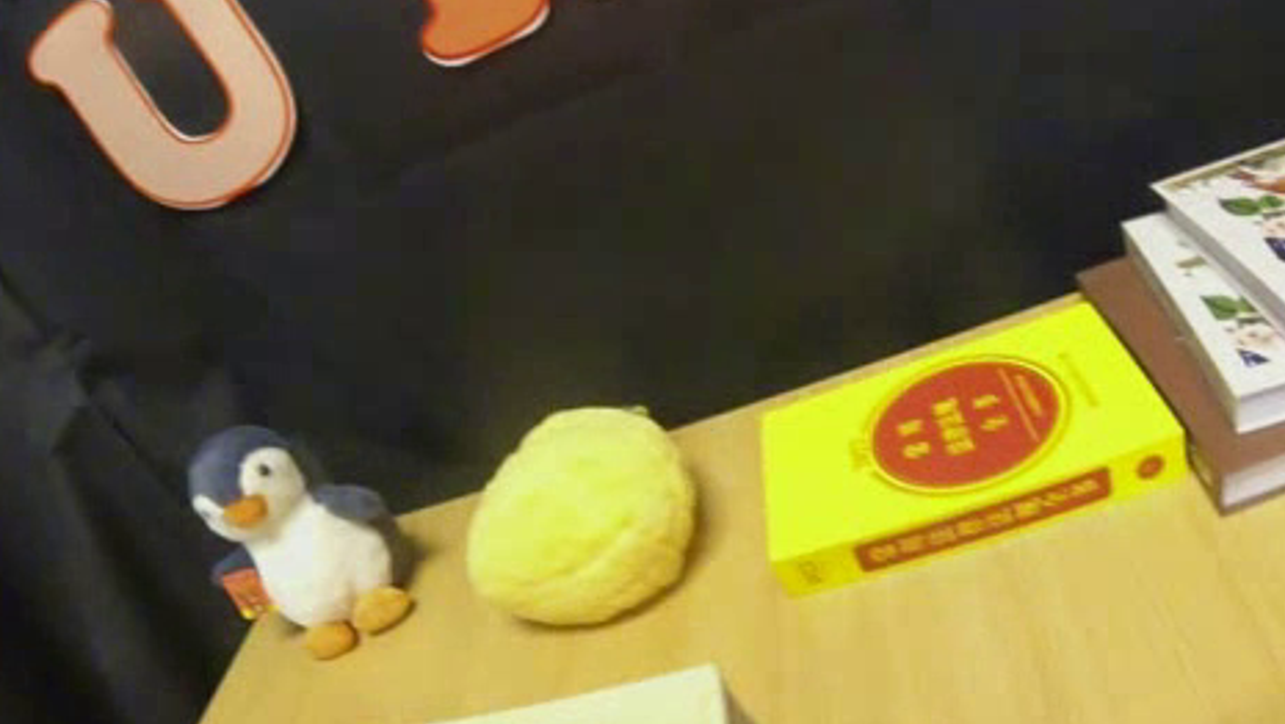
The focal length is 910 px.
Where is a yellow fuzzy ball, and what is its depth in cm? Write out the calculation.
Position in the image: (584, 523)
Edges: (473, 515), (695, 515)
Span in pixels = 695 - 473 = 222 px
Physical span: about 14.3 cm
Depth = focal length * physical span / span in pixels = 910 * 14.3 / 222 = 58.6 cm
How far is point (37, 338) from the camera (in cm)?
94.8
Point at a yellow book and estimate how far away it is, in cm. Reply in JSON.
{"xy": [1012, 426], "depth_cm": 51.9}
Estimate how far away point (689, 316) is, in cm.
81.4
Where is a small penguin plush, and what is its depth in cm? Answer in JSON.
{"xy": [313, 531], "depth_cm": 67.8}
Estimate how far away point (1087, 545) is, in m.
0.457
